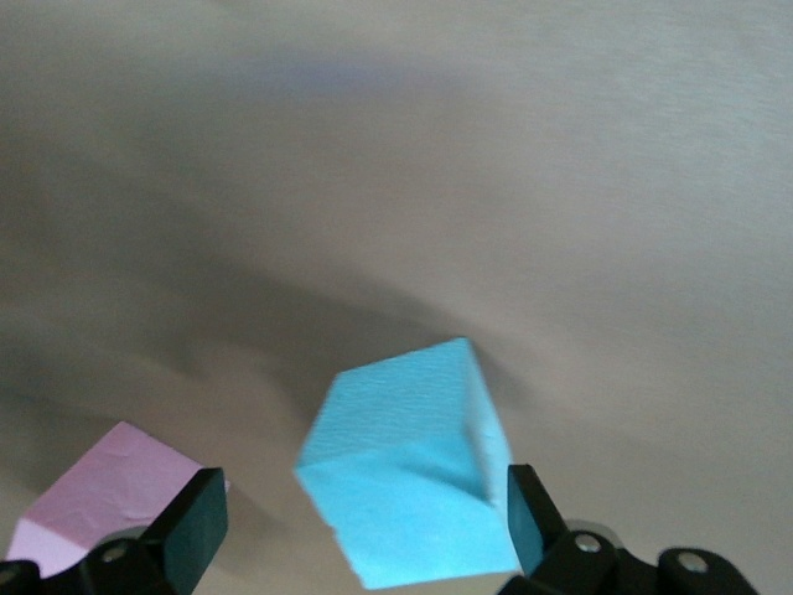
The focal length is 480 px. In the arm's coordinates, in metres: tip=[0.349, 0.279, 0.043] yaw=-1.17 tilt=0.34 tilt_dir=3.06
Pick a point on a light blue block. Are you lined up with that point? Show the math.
Light blue block: pixel (405, 458)
Where the gripper would land: (367, 474)
Error right in the image ≈ 0.015 m
Error up in the image ≈ 0.021 m
Image right, in the arm's axes = (cos(yaw), sin(yaw)) = (cos(-1.17), sin(-1.17)) = (0.390, -0.921)
Image up, in the arm's axes = (-sin(yaw), cos(yaw)) = (0.921, 0.390)
Move = error right × image right + error up × image up = 0.015 × (0.390, -0.921) + 0.021 × (0.921, 0.390) = (0.025, -0.006) m
New position = tip + move = (0.349, 0.279) + (0.025, -0.006) = (0.374, 0.273) m
Length of the move = √(0.025² + (-0.006)²) = 0.026 m
Lined up (within 0.02 m)? 0.026 ≥ 0.02, so no
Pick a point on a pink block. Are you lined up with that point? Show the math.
Pink block: pixel (130, 476)
Where the gripper would land: (367, 474)
Error right in the image ≈ -0.118 m
Error up in the image ≈ -0.041 m
Image right, in the arm's axes = (cos(yaw), sin(yaw)) = (cos(-1.17), sin(-1.17)) = (0.390, -0.921)
Image up, in the arm's axes = (-sin(yaw), cos(yaw)) = (0.921, 0.390)
Move = error right × image right + error up × image up = -0.118 × (0.390, -0.921) + (-0.041) × (0.921, 0.390) = (-0.084, 0.093) m
New position = tip + move = (0.349, 0.279) + (-0.084, 0.093) = (0.265, 0.372) m
Length of the move = √((-0.084)² + 0.093²) = 0.125 m
Lined up (within 0.02 m)? 0.125 ≥ 0.02, so no
